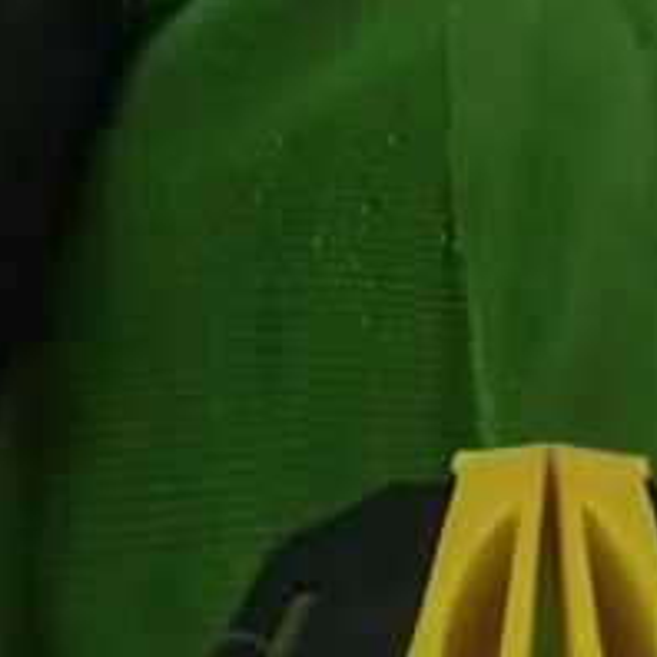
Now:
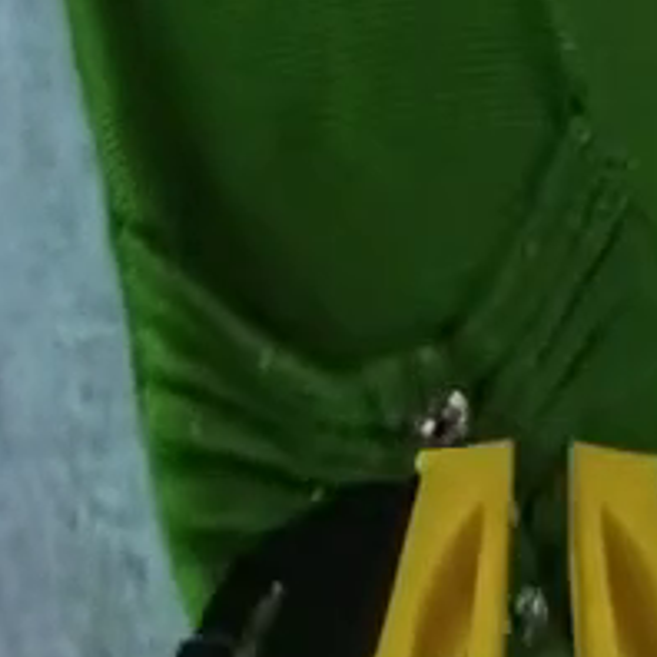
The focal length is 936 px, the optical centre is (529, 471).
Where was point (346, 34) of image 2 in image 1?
[252, 475]
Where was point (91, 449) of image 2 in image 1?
out of view
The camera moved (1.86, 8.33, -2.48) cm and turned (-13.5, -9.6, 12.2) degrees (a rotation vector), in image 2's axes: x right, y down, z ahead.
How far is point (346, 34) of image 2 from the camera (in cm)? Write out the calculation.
Match in image 1: (252, 475)
Lens distortion: too large to triangulate
Depth by eye ≈ 24.8 cm
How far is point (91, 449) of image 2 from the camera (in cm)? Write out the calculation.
Match in image 1: out of view, so can't triangulate
Depth by eye ≈ 21.9 cm
